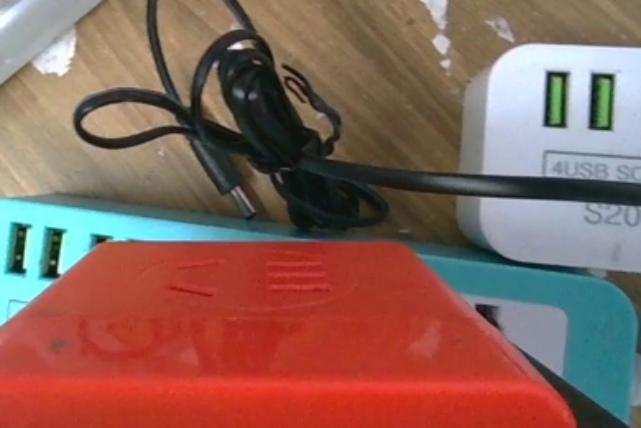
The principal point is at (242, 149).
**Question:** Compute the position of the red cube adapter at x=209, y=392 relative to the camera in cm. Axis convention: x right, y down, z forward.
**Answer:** -0.3, 2.1, 5.6

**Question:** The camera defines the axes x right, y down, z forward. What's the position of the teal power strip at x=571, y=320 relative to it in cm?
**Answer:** 7.1, 3.7, 13.8

